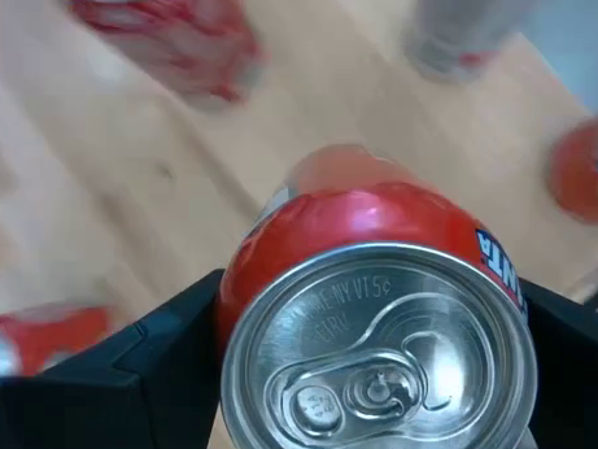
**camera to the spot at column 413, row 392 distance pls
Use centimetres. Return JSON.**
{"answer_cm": 7.7}

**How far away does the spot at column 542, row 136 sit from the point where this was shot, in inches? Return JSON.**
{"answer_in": 9.8}

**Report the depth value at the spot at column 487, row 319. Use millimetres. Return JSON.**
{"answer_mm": 72}

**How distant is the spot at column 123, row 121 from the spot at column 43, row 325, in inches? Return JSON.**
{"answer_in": 8.3}

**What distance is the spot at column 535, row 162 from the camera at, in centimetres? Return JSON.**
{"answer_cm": 25.0}

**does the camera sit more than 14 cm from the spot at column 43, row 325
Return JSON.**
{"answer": true}

